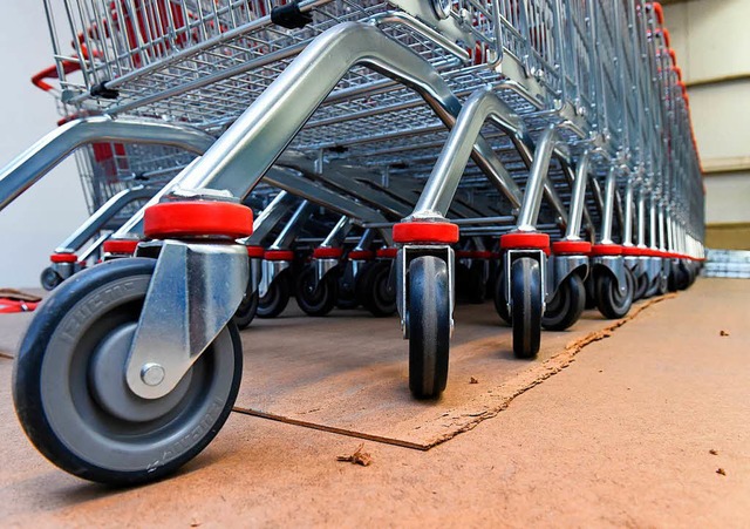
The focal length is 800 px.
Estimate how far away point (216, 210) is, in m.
0.476
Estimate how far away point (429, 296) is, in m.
0.639
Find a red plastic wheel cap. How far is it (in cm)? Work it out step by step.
Position in the image: (198, 219)
Endpoints: (143, 219), (252, 219)
Size in the image = 252 - 143 = 109 px
Real size ≈ 6.4 cm
Distance from the camera = focal length · real size / size in the image = 800 · 6.4 / 109 = 47.0 cm
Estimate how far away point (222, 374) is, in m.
0.496
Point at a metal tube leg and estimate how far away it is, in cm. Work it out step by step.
Position in the image: (537, 181)
Endpoints: (524, 230), (551, 126)
Size in the image = √((551 - 524)² + (230 - 126)²) = 107 px
Real size ≈ 12.4 cm
Distance from the camera = focal length · real size / size in the image = 800 · 12.4 / 107 = 92.7 cm
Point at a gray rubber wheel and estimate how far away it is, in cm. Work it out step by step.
Position in the image: (100, 392)
Endpoints: (36, 314), (196, 453)
Size in the image = √((196 - 36)² + (453 - 314)²) = 212 px
Real size ≈ 11.9 cm
Distance from the camera = focal length · real size / size in the image = 800 · 11.9 / 212 = 44.9 cm
